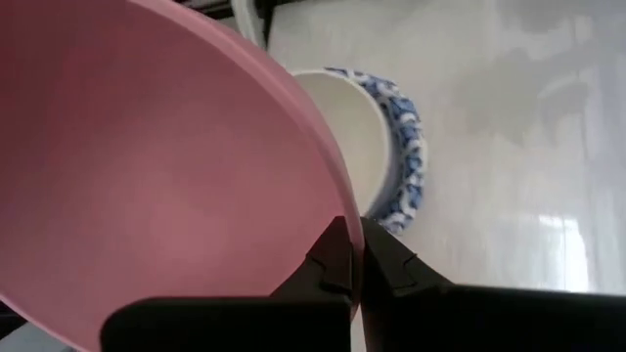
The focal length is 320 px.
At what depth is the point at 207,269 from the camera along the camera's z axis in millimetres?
144

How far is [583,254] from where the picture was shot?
265 millimetres

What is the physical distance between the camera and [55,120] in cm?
12.4

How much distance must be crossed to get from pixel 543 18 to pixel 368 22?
0.192m

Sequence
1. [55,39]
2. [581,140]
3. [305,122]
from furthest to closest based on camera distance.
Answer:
[581,140] > [55,39] > [305,122]

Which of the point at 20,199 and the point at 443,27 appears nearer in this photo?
the point at 20,199

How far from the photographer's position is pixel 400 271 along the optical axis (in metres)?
0.066

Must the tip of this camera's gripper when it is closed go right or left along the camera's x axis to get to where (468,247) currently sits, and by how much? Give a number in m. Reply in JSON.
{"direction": "right", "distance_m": 0.136}

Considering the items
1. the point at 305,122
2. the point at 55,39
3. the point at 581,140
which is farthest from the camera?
the point at 581,140

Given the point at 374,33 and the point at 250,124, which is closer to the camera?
the point at 250,124

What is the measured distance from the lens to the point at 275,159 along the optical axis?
117mm

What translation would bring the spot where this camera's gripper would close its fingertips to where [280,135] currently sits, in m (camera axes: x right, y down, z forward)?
(-0.023, -0.033, 0.000)

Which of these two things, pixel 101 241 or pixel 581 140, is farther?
pixel 581 140

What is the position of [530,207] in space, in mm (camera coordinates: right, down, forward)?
(199, 28, 292)

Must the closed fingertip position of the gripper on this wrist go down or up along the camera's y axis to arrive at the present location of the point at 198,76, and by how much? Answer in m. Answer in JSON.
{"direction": "up", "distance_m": 0.054}

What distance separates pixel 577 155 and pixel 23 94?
390 millimetres

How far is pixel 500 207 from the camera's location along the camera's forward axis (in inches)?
11.91

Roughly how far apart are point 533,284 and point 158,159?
12.37 inches

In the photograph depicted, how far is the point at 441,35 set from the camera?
0.370m

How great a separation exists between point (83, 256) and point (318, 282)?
0.436ft

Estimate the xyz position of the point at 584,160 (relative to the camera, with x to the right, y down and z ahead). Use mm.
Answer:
(244, -16, 285)

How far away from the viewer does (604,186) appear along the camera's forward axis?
0.273 m

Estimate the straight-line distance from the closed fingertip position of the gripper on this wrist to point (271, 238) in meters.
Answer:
0.038

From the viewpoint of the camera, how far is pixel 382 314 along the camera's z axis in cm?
6.4

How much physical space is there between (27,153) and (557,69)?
41.6 centimetres

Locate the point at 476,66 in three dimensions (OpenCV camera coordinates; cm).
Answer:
(17.6, -12.3, 34.5)
